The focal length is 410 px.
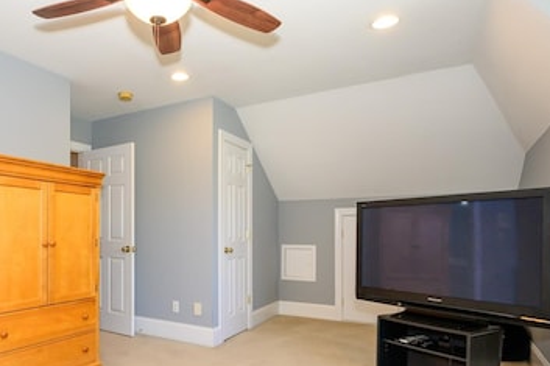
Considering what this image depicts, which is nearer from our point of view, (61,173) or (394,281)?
(61,173)

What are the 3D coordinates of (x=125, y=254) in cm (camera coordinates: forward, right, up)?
(417, -162, -77)

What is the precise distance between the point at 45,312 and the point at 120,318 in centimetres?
186

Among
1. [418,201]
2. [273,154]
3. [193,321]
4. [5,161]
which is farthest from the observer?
[273,154]

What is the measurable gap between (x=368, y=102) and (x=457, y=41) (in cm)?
101

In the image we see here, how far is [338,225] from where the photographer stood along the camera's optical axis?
5281 mm

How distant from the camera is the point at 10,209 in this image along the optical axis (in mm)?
2219

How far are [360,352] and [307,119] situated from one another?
2.35 m

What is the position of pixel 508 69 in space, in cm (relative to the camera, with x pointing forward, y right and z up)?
(326, 148, 72)

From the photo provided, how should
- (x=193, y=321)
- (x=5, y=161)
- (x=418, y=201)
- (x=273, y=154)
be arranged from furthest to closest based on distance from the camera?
(x=273, y=154)
(x=193, y=321)
(x=418, y=201)
(x=5, y=161)

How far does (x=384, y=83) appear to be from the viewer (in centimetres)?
411

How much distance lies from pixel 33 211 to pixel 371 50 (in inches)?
105

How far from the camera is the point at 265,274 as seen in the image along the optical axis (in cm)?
510

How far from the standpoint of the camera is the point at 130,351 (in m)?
3.47

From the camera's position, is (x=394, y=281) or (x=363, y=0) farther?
(x=394, y=281)

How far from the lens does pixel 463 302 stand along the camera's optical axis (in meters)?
2.88

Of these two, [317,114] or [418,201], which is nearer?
[418,201]

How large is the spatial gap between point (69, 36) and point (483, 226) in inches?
115

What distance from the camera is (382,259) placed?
10.8 feet

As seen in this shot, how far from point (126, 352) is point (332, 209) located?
302 centimetres

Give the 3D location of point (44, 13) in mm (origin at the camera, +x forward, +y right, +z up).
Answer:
(1792, -1050, 771)

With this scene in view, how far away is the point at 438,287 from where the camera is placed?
9.85 feet

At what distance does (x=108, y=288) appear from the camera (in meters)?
4.23
